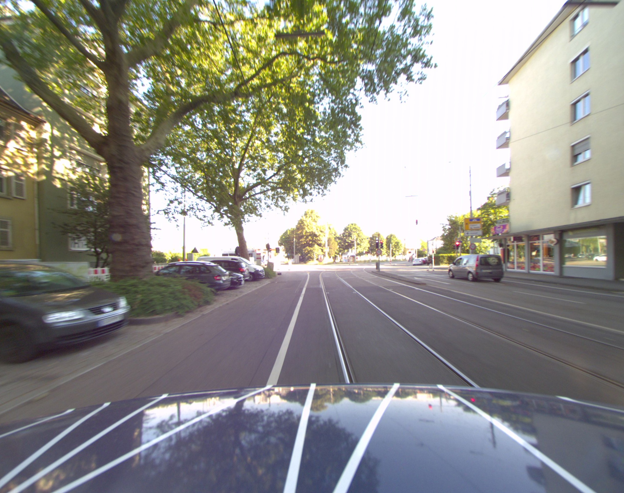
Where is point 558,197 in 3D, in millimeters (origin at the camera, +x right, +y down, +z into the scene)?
(17056, -3350, 17195)

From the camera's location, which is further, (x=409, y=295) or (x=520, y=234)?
(x=520, y=234)

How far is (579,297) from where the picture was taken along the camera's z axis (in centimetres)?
1112

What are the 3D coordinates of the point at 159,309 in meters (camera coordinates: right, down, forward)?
(-4.21, 1.76, 6.74)

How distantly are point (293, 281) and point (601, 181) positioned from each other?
1946 cm

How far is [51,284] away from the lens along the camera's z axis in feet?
16.3

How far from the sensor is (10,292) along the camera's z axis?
5.05 m

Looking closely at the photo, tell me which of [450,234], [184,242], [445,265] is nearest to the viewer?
[184,242]

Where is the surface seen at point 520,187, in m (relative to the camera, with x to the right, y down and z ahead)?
(17.69, -4.98, 21.14)

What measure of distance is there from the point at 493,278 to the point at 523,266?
8996 millimetres

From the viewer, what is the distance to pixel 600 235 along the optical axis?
14.3 m

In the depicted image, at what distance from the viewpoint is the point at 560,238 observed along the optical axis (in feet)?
55.6

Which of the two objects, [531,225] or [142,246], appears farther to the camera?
[531,225]

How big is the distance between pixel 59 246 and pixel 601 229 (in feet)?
108

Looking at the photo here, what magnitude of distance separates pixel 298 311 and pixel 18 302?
5.92 meters

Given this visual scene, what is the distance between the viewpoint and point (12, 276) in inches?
185

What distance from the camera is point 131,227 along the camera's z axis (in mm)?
7576

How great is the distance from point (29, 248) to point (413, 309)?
858 inches

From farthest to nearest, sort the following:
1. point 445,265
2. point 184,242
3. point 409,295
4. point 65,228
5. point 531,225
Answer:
point 445,265 → point 184,242 → point 531,225 → point 65,228 → point 409,295

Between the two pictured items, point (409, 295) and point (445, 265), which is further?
point (445, 265)

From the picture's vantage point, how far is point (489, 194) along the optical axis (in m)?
30.2

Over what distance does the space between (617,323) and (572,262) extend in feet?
45.6

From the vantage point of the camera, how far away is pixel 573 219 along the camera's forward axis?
1589 cm
